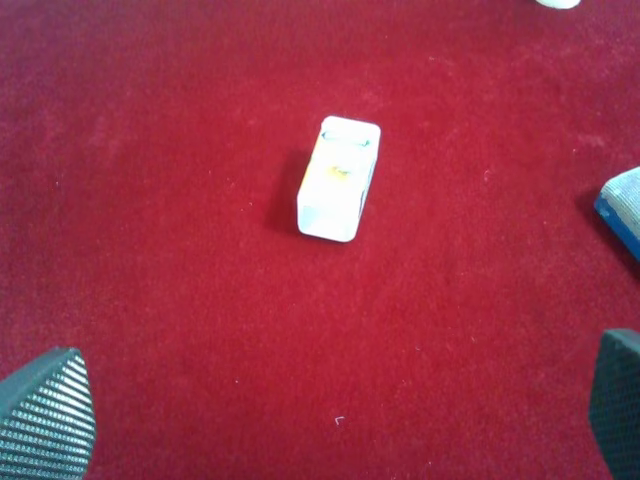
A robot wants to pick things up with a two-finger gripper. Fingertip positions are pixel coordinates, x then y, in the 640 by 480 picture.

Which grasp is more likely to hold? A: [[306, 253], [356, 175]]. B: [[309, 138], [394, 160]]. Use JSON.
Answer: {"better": "B", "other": "finger_hits_object"}

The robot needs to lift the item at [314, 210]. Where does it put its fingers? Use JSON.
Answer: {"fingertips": [[297, 178], [382, 196]]}

